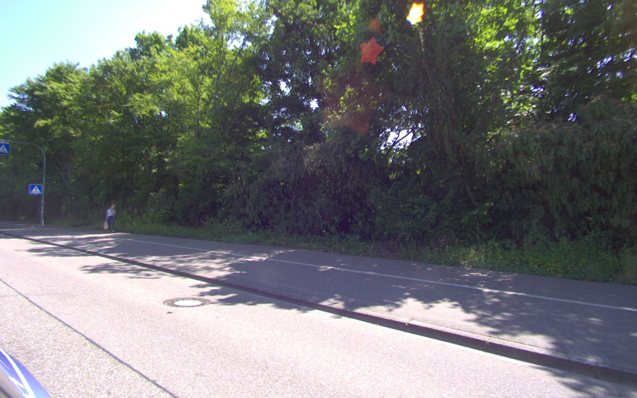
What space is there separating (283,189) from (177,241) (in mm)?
5302

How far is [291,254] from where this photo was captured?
37.2 feet

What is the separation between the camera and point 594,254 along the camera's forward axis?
8278 millimetres

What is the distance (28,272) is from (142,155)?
1854 centimetres

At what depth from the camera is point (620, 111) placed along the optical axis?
7309mm

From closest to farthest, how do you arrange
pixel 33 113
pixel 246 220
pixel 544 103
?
pixel 544 103 → pixel 246 220 → pixel 33 113

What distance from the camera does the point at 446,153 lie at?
1093 centimetres

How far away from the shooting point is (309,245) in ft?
41.4

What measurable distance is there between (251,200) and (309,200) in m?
3.69

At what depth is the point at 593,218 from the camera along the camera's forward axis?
363 inches

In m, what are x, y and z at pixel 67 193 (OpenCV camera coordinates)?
(-21.56, -0.45, 29.92)

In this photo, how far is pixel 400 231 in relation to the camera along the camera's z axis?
10.3 meters

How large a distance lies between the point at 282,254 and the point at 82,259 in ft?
20.9

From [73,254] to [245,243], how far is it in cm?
593

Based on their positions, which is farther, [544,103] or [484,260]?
[544,103]

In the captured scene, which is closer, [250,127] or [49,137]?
[250,127]

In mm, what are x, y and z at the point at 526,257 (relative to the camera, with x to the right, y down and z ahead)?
(4673, 1292, 8307)

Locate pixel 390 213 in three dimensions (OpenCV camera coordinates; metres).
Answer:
(2.13, 0.40, 10.70)

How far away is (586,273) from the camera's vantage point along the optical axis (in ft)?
23.9

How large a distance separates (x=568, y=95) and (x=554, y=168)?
102 inches

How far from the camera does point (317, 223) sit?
13.9 metres

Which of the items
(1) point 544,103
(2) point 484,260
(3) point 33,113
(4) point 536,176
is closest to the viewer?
(4) point 536,176

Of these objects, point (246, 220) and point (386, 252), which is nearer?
point (386, 252)
